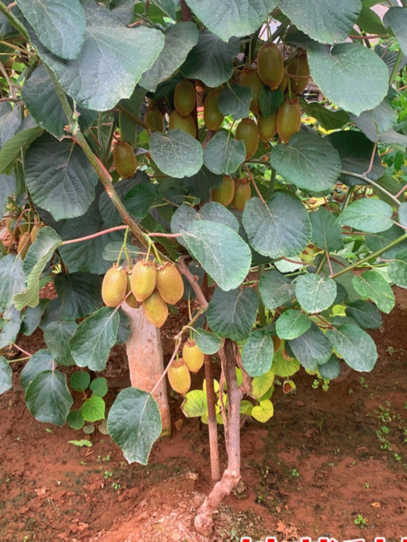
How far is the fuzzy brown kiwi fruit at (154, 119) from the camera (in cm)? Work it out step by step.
Endpoints: (154, 106), (154, 131)
Physical span ≈ 4.6 cm
Span in the image = 131 - 106 = 25 px
Focal length ≈ 430 px
Distance from the camera = focal length × physical span / span in the image = 430 × 4.6 / 25 = 79.1 cm
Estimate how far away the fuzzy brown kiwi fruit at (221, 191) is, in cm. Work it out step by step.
Endpoints: (225, 175), (225, 207)
Physical span ≈ 5.7 cm
Span in the image = 207 - 175 = 32 px
Distance from the camera = focal length × physical span / span in the image = 430 × 5.7 / 32 = 76.6 cm
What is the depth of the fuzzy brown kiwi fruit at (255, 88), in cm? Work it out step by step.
Endpoints: (243, 70), (259, 113)
Physical span ≈ 7.6 cm
Span in the image = √((259 - 243)² + (113 - 70)²) = 46 px
Distance from the camera = focal length × physical span / span in the image = 430 × 7.6 / 46 = 71.0 cm
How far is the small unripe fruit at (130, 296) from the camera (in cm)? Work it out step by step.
Endpoints: (127, 274), (137, 308)
Physical span ≈ 5.8 cm
Span in the image = √((137 - 127)² + (308 - 274)²) = 35 px
Distance from the camera = focal length × physical span / span in the image = 430 × 5.8 / 35 = 71.3 cm
